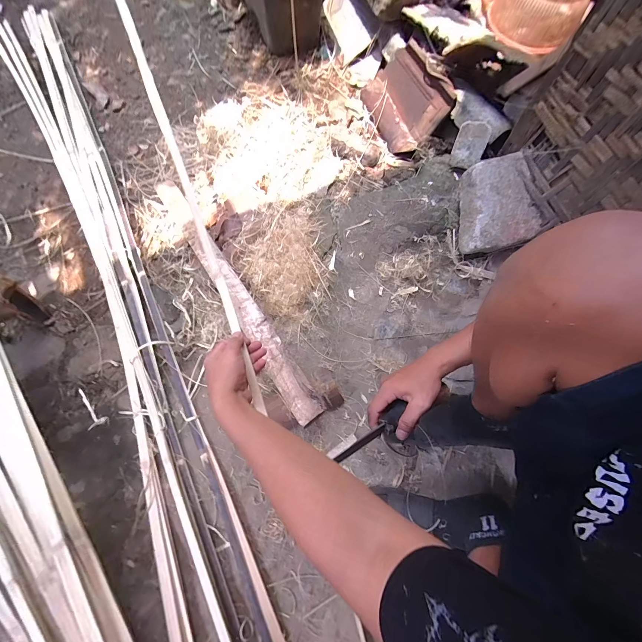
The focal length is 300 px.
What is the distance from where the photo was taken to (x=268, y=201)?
0.827 m

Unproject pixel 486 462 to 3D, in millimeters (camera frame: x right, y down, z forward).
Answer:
(339, 290, 611)

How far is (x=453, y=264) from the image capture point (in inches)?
28.63

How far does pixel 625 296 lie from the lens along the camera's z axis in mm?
168

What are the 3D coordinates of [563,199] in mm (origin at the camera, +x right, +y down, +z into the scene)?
(505, -254, 623)

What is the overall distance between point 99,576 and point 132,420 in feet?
0.864

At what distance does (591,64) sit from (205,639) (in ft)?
3.913

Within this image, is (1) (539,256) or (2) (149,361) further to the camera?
(2) (149,361)

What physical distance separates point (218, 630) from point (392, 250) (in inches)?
32.82

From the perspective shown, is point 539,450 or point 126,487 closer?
point 539,450

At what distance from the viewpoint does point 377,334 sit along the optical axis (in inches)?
26.96

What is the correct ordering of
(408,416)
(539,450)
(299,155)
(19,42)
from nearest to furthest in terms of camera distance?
(408,416), (539,450), (299,155), (19,42)

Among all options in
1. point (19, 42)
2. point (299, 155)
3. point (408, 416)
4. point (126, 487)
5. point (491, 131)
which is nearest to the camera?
point (408, 416)

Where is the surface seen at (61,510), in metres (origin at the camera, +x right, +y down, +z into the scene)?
(-0.456, 0.333, 0.525)

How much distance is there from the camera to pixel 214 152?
2.908 feet

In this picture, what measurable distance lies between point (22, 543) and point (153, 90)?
0.858 meters

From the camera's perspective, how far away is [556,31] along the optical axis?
81.0cm

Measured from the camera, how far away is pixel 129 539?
58.5 cm

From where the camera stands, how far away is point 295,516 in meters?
0.287

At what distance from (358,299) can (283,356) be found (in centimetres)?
23.8

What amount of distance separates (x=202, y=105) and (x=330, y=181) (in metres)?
0.500

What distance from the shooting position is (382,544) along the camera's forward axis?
0.843 ft

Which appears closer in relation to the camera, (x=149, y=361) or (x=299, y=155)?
(x=149, y=361)
